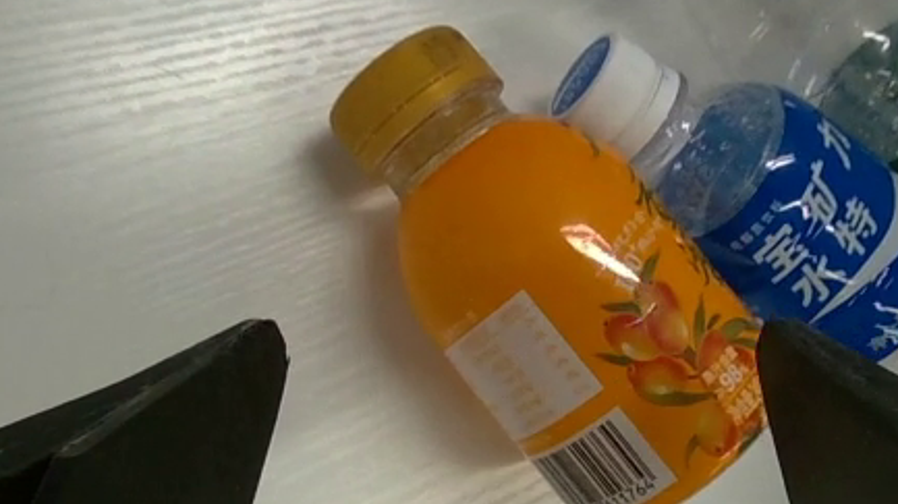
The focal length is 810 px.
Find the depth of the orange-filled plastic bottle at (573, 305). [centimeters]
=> approx. 16.6 centimeters
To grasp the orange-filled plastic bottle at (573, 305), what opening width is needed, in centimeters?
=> approx. 5.8 centimeters
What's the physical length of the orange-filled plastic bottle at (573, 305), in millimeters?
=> approx. 115 millimeters
